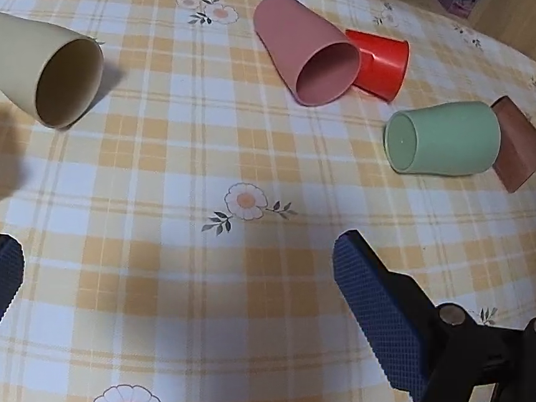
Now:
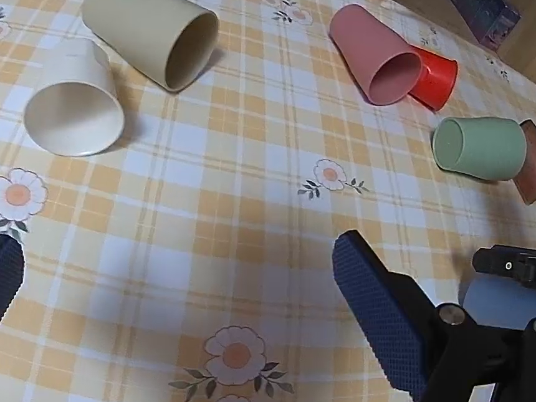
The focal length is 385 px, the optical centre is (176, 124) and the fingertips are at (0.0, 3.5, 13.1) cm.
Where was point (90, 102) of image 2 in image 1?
out of view
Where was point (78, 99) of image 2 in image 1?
out of view
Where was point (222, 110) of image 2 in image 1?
[115, 140]
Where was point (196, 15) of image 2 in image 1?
[63, 43]
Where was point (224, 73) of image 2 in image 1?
[123, 96]
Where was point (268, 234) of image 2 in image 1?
[163, 281]
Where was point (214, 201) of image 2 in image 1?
[100, 248]
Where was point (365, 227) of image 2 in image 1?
[290, 259]
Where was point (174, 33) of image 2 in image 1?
[39, 68]
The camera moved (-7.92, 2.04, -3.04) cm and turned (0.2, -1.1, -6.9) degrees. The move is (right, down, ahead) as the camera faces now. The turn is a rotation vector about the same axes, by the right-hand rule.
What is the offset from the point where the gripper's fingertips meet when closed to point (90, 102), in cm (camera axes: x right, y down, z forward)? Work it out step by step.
Match in image 1: out of view, so can't triangulate
Depth by eye ~ 25.6 cm
Right of the camera = (x - centre x) * depth / focal length = (90 - 176) * 25.6 / 385 = -5.7 cm
Down from the camera = (y - centre y) * depth / focal length = (102 - 124) * 25.6 / 385 = -1.5 cm
From the fingertips = (right, down, depth) - fingertips = (-5.7, -1.5, 25.6) - (0.0, 3.5, 13.1) = (-5.7, -5.0, 12.5) cm
Would the fingertips close on that exact spot? no
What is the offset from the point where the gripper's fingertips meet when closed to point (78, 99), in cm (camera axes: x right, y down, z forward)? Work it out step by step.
Match in image 1: out of view, so can't triangulate
Depth by eye ~ 25.3 cm
Right of the camera ~ -6.6 cm
Down from the camera ~ -1.7 cm
From the fingertips = (right, down, depth) - fingertips = (-6.6, -1.7, 25.3) - (0.0, 3.5, 13.1) = (-6.6, -5.2, 12.2) cm
Would the fingertips close on that exact spot? no
